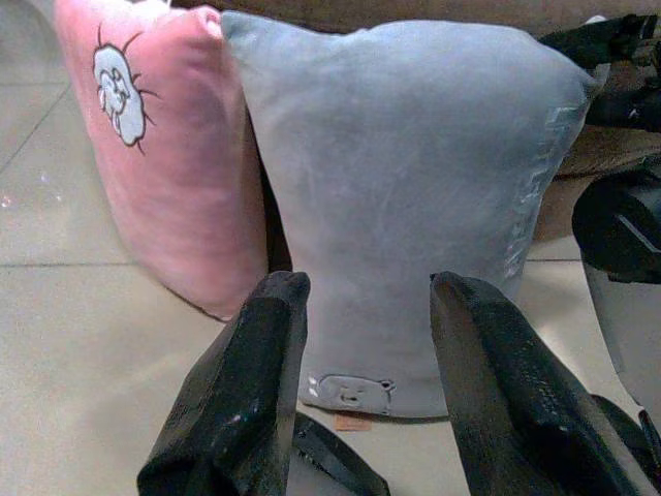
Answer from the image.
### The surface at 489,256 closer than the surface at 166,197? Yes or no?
yes

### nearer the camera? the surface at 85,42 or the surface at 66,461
the surface at 85,42

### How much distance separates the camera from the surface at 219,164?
39.8 centimeters

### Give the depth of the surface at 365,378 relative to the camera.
43.1 centimeters

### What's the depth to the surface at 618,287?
35.5 centimeters

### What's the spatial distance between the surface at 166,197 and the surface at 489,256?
30.9 centimeters

